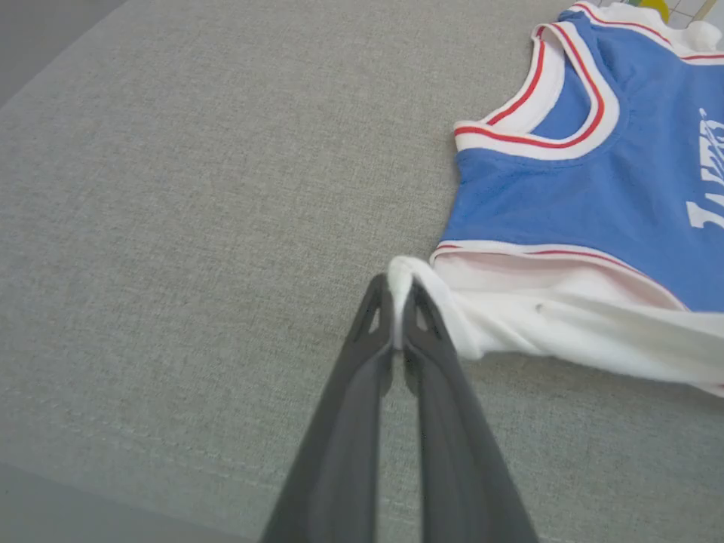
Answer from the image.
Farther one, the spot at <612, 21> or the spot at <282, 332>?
spot at <612, 21>
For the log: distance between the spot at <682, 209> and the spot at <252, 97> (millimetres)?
266
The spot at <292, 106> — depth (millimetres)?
222
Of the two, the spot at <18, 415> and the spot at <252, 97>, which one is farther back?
spot at <252, 97>
